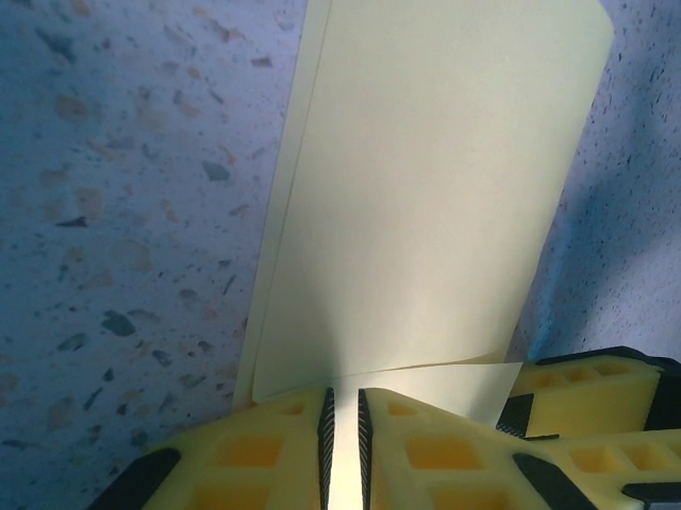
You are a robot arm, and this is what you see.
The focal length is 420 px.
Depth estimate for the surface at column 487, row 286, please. 124 millimeters.
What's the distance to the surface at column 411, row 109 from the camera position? 83 millimeters.
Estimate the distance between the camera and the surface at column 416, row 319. 106 millimeters.
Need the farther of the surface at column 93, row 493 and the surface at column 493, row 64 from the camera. The surface at column 493, row 64.
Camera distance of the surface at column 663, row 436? 109 millimeters.
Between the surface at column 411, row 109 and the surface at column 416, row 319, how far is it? 51 millimeters.
